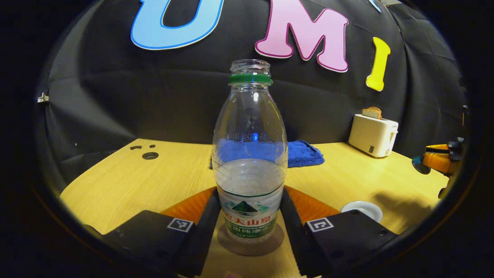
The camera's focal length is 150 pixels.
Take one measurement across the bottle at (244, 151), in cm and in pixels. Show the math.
Real span ≈ 5.5 cm
Opposite edges: (212, 151), (287, 151)
Apparent span = 287 - 212 = 75 px
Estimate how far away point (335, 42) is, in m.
0.35
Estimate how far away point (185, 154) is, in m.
0.39
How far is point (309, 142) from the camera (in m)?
0.51
